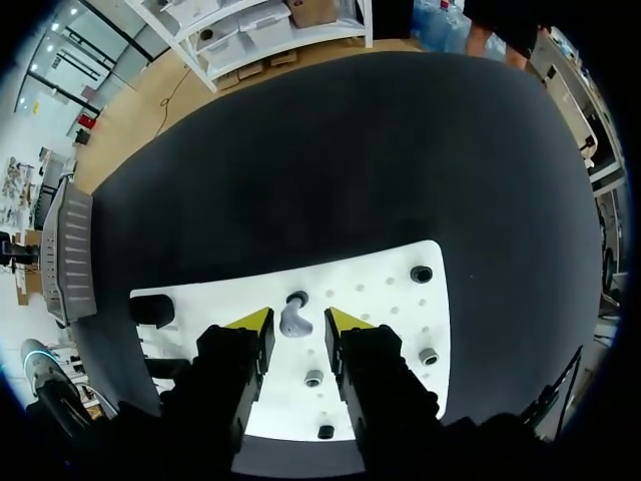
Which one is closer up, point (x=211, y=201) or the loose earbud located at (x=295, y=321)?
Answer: That's the loose earbud located at (x=295, y=321).
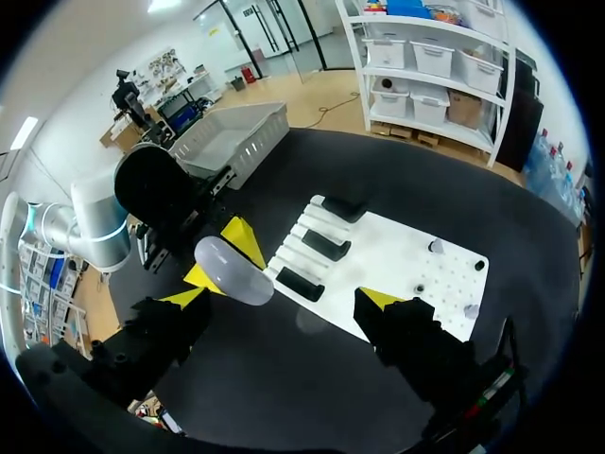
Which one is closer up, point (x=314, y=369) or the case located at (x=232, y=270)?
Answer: That's the case located at (x=232, y=270).
